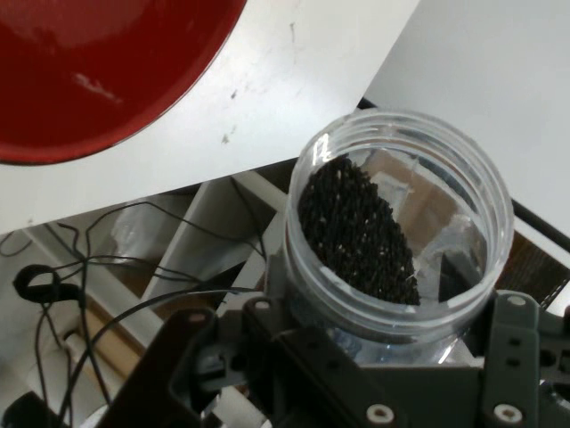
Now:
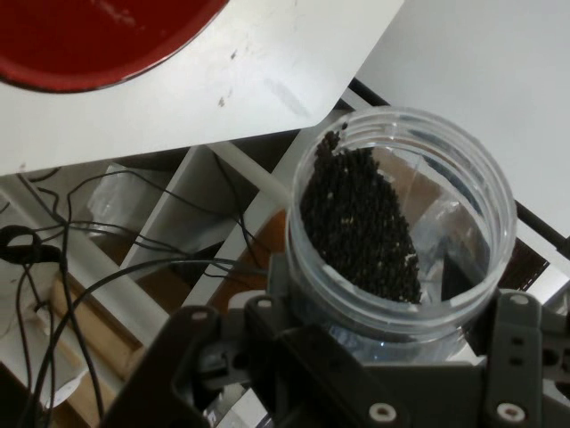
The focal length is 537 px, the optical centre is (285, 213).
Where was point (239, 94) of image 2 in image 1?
[243, 129]
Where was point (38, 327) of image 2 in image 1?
[68, 357]
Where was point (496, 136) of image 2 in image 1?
[511, 149]
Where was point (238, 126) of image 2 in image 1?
[244, 159]
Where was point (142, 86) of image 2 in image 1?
[143, 132]
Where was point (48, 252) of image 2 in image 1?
[67, 290]
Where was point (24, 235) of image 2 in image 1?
[44, 274]
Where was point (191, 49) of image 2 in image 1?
[190, 93]
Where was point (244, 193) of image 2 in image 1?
[262, 215]
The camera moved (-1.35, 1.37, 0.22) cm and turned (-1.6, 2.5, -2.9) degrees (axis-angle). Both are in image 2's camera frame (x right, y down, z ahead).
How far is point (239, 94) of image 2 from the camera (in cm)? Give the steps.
Same point in image 1: (243, 129)
Lens distortion: small
Without the rotation = (243, 129) rotated by (1.6, -2.5, 2.9) degrees = (224, 111)
Disparity in y = 111 - 94 = 17 px
Pixels from centre = 111 - 213 = -102 px
Depth = (focal length * move down - pixels from centre * move ahead) / disparity = (537 * 1.37 - (-102) * 0.22) / 17 = (735.69 - (-22.44)) / 17 = 758.13 / 17 = 44.6 cm
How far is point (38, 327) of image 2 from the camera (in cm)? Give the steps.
Same point in image 1: (68, 357)
Lens distortion: small
Without the rotation = (68, 357) rotated by (1.6, -2.5, 2.9) degrees = (35, 332)
Disparity in y = 332 - 327 = 5 px, too small to triangulate
Depth ~ 159.8 cm
